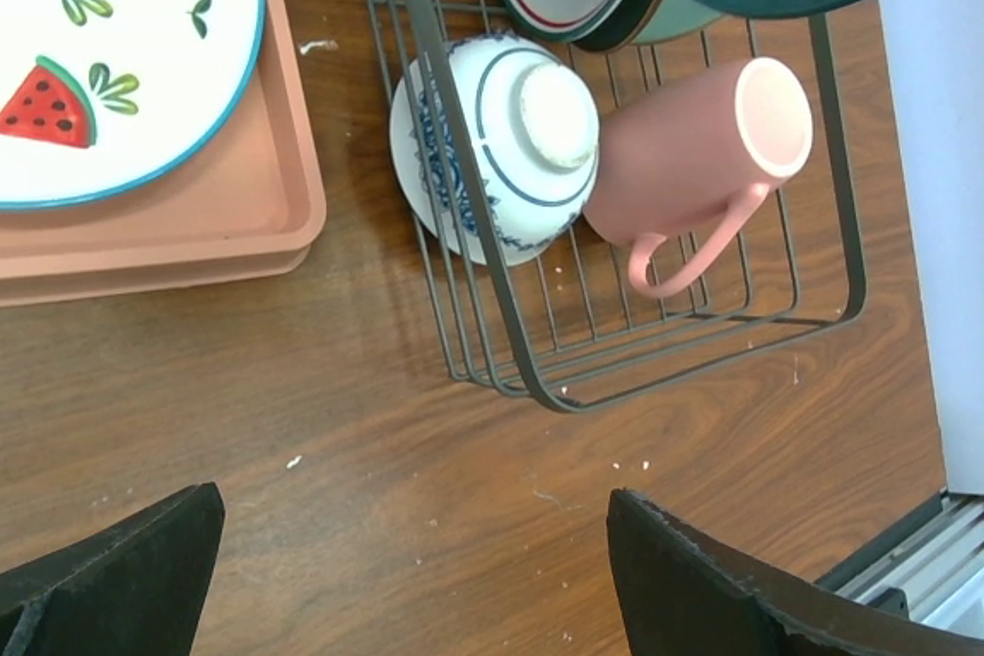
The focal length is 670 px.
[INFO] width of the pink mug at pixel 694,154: 3.4 inches
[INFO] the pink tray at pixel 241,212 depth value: 11.5 inches
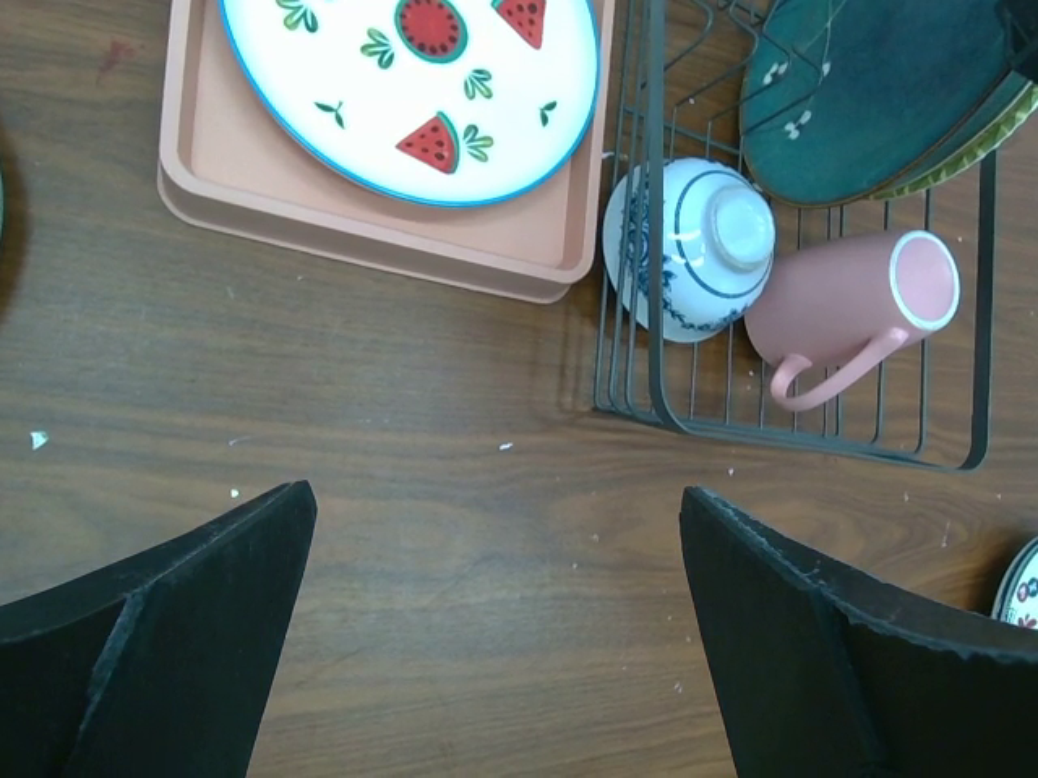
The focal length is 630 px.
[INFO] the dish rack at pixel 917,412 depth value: 21.0 inches
